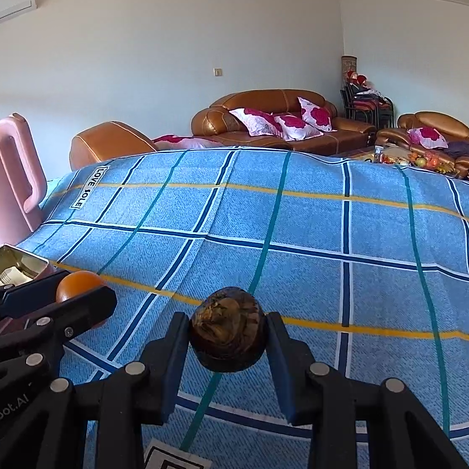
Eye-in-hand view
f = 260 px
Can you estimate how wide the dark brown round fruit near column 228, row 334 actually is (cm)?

Close to 3.5 cm.

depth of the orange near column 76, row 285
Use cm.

About 13.0 cm.

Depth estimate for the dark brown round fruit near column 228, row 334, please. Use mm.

Around 103 mm.

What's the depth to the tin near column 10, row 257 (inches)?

Estimated at 9.4 in.

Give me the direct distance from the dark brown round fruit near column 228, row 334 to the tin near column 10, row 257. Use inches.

Somewhere around 11.8 in.

